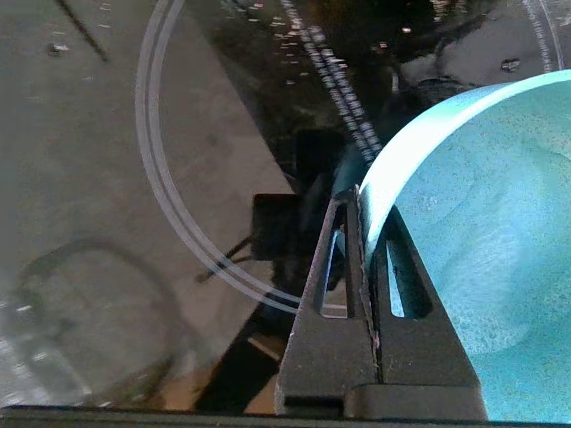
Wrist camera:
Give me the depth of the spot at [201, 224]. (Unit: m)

Along the camera's viewing axis, the spot at [201, 224] is 0.204 m out.

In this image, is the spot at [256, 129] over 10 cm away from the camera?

Yes

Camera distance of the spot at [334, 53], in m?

In this image, the depth of the spot at [334, 53] is roughly 0.194 m.

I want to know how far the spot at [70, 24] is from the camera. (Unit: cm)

The range from the camera to the spot at [70, 24] is 19.4 cm.

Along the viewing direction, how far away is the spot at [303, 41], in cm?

The range from the camera to the spot at [303, 41] is 19.4 cm.

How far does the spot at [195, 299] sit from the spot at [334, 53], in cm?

Between the spot at [334, 53] and the spot at [195, 299], the distance is 14.6 cm.

